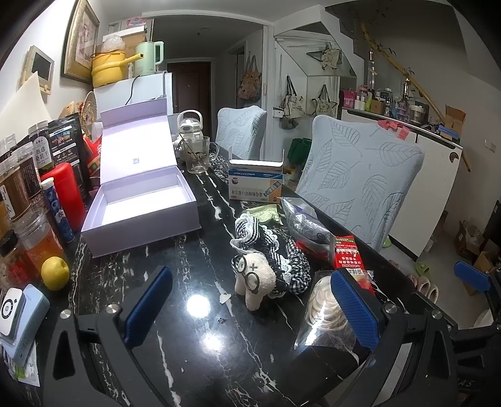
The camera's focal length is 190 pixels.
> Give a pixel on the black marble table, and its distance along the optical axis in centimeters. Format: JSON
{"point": [200, 338], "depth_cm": 17.2}
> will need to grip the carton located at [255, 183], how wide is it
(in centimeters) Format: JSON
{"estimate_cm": 11.8}
